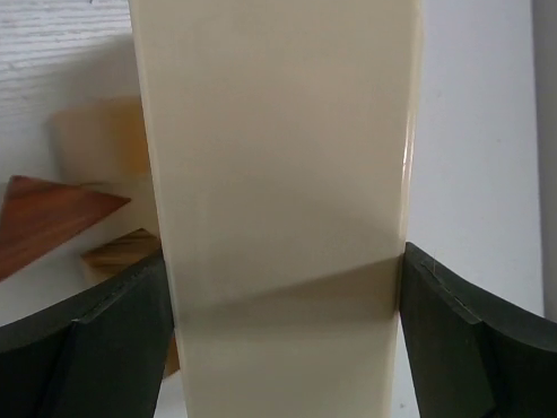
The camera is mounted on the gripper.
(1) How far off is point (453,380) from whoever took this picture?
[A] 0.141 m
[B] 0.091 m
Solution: B
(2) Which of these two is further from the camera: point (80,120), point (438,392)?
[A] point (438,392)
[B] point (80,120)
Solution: B
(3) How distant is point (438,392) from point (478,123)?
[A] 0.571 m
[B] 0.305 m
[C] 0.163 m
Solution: B
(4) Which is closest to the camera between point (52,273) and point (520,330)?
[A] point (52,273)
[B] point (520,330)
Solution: B
